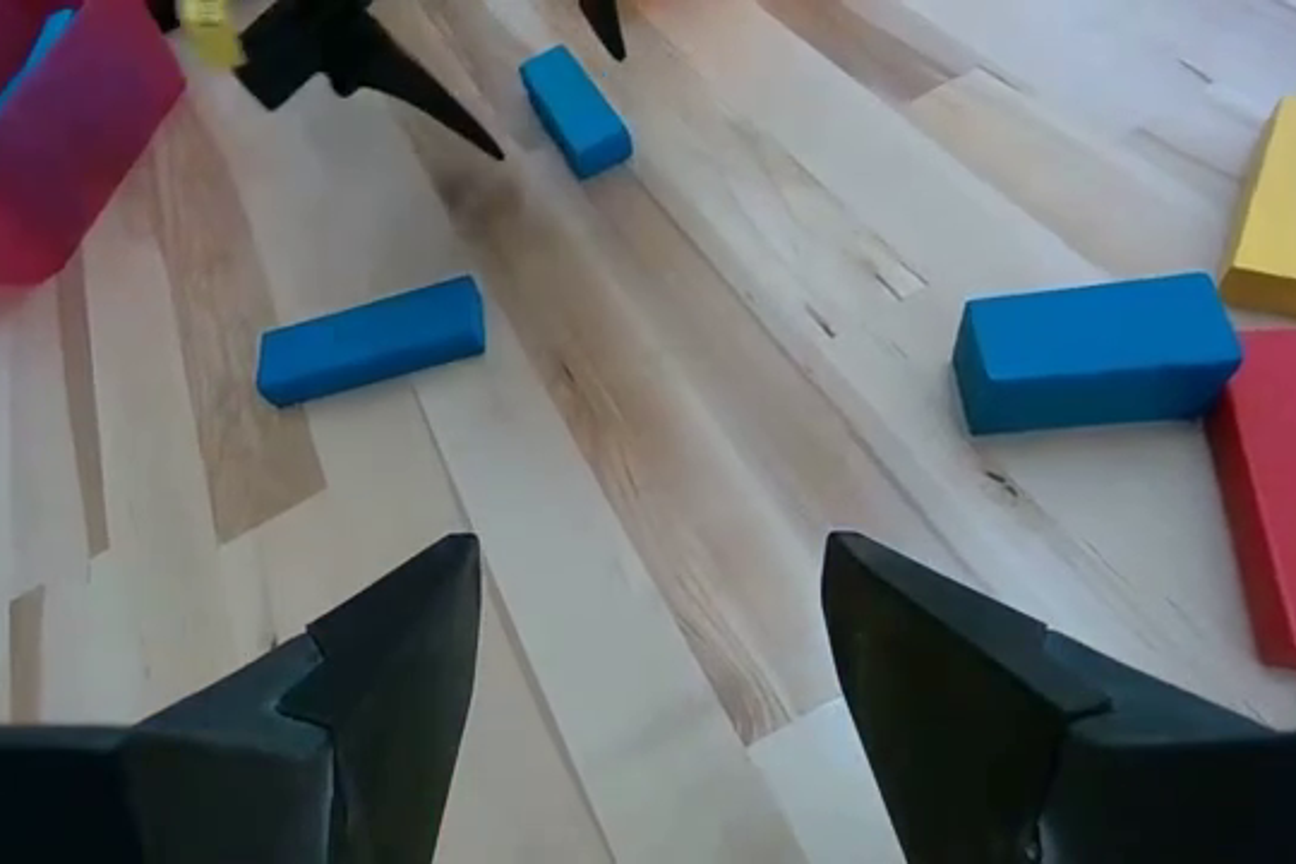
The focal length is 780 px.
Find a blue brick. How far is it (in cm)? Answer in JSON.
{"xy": [1117, 351], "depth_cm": 20.3}
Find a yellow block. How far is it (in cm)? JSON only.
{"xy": [1275, 272], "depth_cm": 21.8}
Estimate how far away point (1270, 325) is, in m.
0.225
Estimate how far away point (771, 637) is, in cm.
21.8
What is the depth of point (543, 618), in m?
0.238
